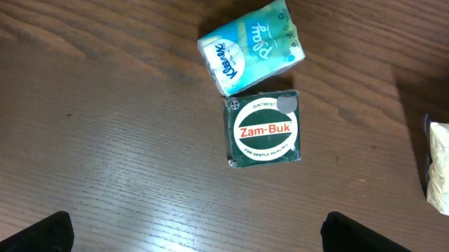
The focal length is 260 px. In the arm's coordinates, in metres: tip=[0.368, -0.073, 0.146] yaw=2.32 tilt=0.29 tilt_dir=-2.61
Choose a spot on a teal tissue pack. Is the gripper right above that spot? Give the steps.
Teal tissue pack: pixel (251, 49)
Going straight down, the gripper lands at: (184, 143)
Gap right in the picture ≈ 0.051 m
Gap up in the picture ≈ 0.083 m
Picture right, in the arm's axes = (cos(yaw), sin(yaw)) = (cos(2.32), sin(2.32)) = (-0.681, 0.732)
Picture up, in the arm's axes = (-sin(yaw), cos(yaw)) = (-0.732, -0.681)
Move = gap right * picture right + gap up * picture up = 0.051 * (-0.681, 0.732) + 0.083 * (-0.732, -0.681) = (-0.095, -0.019) m
Target = tip + move = (0.368, -0.073) + (-0.095, -0.019) = (0.273, -0.092) m
Length of the move = sqrt((-0.095)^2 + (-0.019)^2) = 0.097 m
Lined up (within 0.02 m)? 0.097 >= 0.02, so no
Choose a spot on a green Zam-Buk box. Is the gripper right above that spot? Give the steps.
Green Zam-Buk box: pixel (261, 116)
Going straight down, the gripper lands at: (184, 143)
Gap right in the picture ≈ 0.065 m
Gap up in the picture ≈ 0.029 m
Picture right, in the arm's axes = (cos(yaw), sin(yaw)) = (cos(2.32), sin(2.32)) = (-0.681, 0.732)
Picture up, in the arm's axes = (-sin(yaw), cos(yaw)) = (-0.732, -0.681)
Move = gap right * picture right + gap up * picture up = 0.065 * (-0.681, 0.732) + 0.029 * (-0.732, -0.681) = (-0.065, 0.028) m
Target = tip + move = (0.368, -0.073) + (-0.065, 0.028) = (0.303, -0.045) m
Length of the move = sqrt((-0.065)^2 + 0.028^2) = 0.071 m
Lined up (within 0.02 m)? 0.071 >= 0.02, so no
